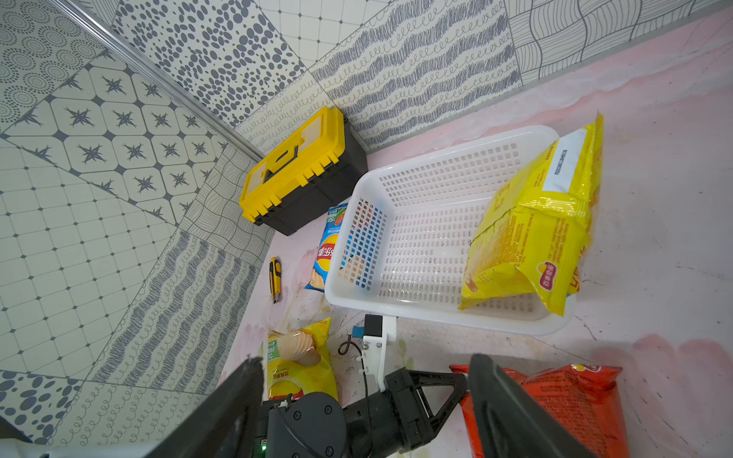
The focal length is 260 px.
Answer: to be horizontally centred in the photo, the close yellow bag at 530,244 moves left.
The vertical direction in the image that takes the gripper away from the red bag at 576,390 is up.
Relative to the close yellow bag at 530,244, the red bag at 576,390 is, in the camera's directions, 6.5 cm to the right, 13.7 cm down and 3.0 cm forward.
